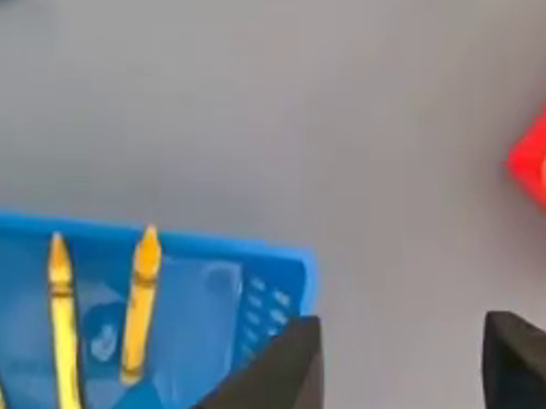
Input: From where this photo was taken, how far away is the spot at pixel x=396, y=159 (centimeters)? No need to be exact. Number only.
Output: 31
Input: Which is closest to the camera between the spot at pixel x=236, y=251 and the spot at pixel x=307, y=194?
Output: spot at pixel x=236, y=251
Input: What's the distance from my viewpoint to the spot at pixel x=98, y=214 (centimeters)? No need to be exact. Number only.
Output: 29
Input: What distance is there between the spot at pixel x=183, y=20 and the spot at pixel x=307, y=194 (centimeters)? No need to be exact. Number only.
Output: 9
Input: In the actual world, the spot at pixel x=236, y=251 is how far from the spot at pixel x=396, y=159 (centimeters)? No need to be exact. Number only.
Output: 10
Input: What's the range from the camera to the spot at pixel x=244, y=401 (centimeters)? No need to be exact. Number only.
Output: 7
